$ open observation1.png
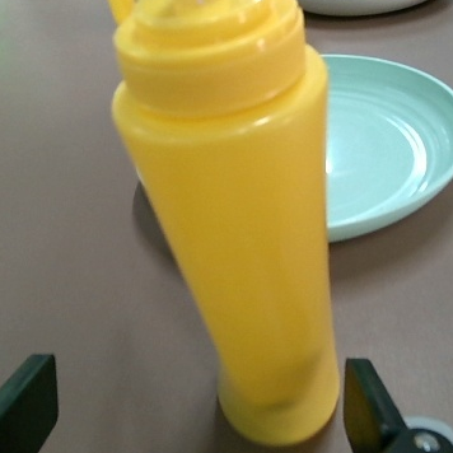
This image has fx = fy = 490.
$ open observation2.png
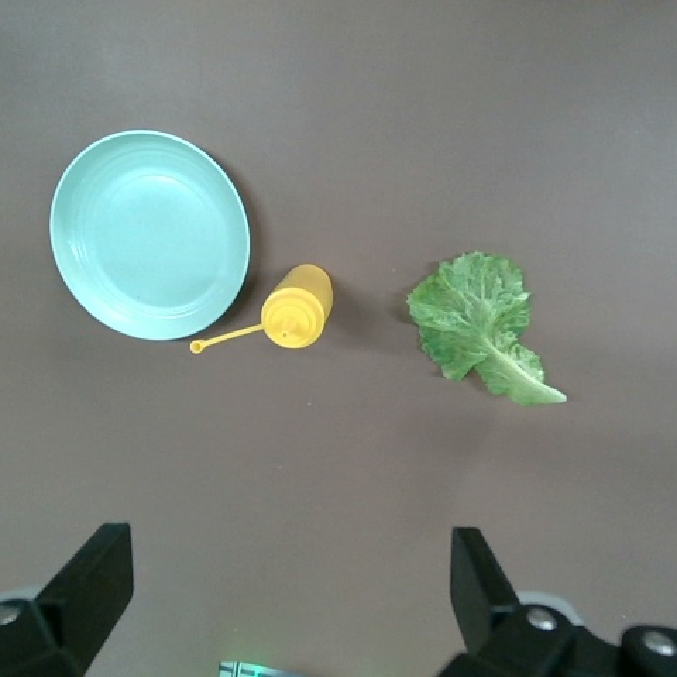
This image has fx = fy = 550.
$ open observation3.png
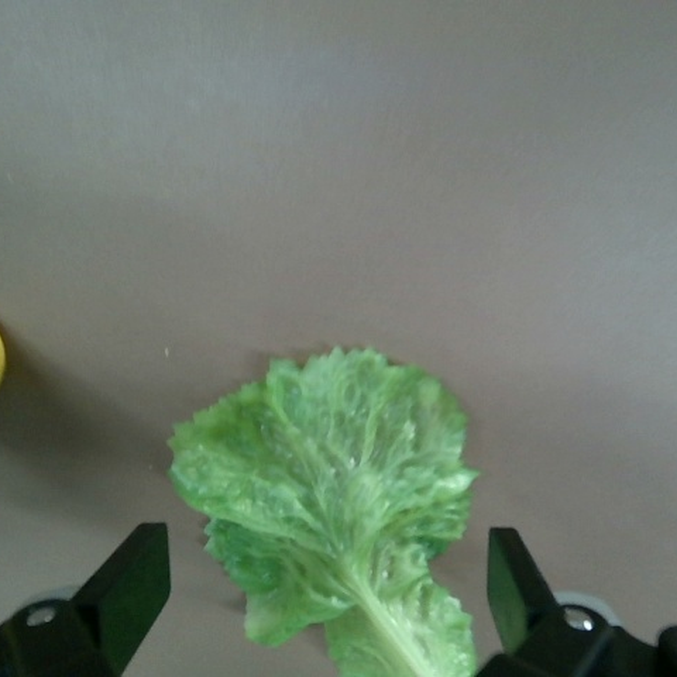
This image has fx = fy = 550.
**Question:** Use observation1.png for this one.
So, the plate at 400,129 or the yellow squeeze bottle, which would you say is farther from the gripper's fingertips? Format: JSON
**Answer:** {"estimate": "plate"}

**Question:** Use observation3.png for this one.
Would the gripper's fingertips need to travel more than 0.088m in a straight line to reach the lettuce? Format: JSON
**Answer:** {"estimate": false}

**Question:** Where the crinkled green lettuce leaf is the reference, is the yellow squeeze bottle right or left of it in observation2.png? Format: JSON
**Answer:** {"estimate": "left"}

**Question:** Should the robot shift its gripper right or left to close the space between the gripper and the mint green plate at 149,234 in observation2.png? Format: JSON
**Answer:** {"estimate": "left"}

